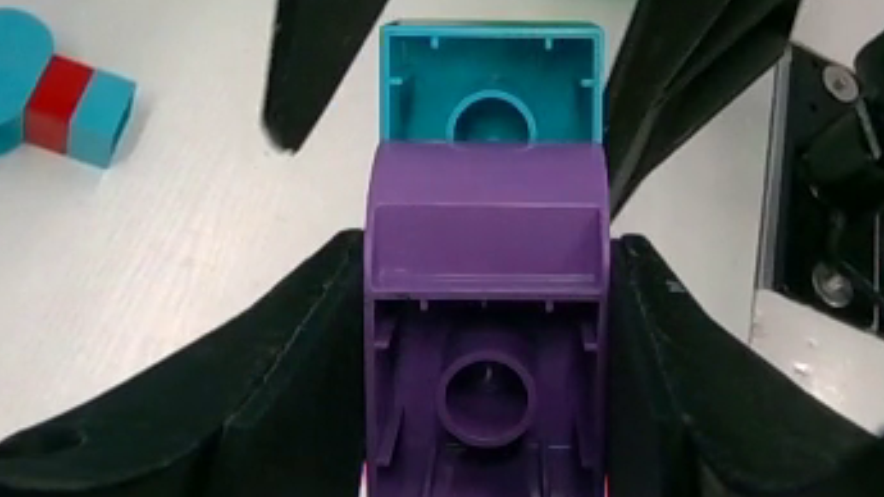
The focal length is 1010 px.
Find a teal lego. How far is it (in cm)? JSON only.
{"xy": [457, 78], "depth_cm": 14.4}
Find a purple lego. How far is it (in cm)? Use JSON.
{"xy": [485, 254], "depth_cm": 12.5}
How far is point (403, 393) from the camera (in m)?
0.130
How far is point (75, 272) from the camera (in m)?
0.436
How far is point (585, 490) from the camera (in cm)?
13.0
